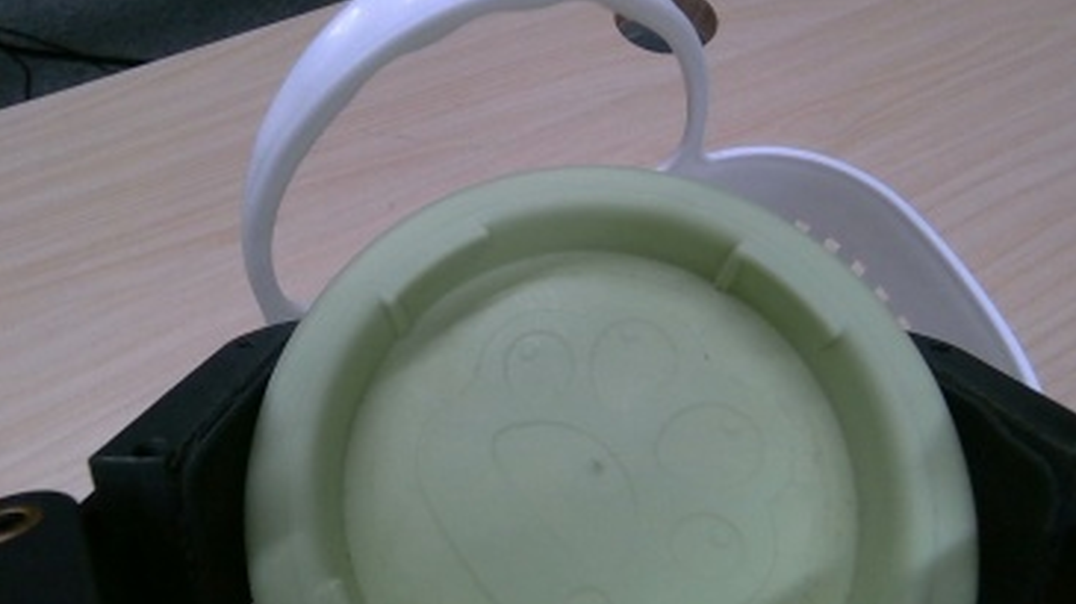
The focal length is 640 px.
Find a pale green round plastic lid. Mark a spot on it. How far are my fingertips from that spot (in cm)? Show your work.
Where the fingertips would meet: pixel (582, 366), depth ≈ 11.4 cm
Pale green round plastic lid: pixel (608, 469), depth ≈ 7.1 cm
Ahead = object depth - fingertip depth = 7.1 - 11.4 = -4.3 cm
Right of the fingertips ≈ -0.1 cm
Down from the fingertips ≈ 0.9 cm
Total distance = √(ahead² + right² + down²) = √((-4.3)² + (-0.1)² + 0.9²) = 4.4 cm
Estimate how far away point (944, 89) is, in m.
0.29
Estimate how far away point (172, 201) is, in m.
0.26
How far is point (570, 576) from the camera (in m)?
0.07
